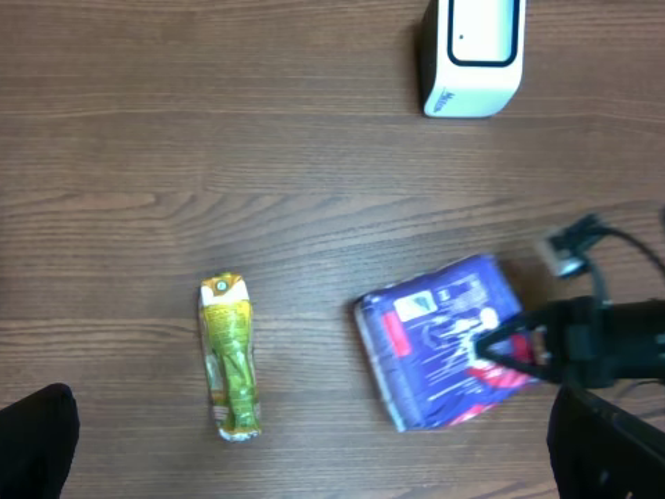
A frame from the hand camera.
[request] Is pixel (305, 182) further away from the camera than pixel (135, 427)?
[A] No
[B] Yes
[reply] [B]
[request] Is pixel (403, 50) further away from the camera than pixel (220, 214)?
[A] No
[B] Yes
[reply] [B]
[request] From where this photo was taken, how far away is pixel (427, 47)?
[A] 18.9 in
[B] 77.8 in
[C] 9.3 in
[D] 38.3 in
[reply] [A]
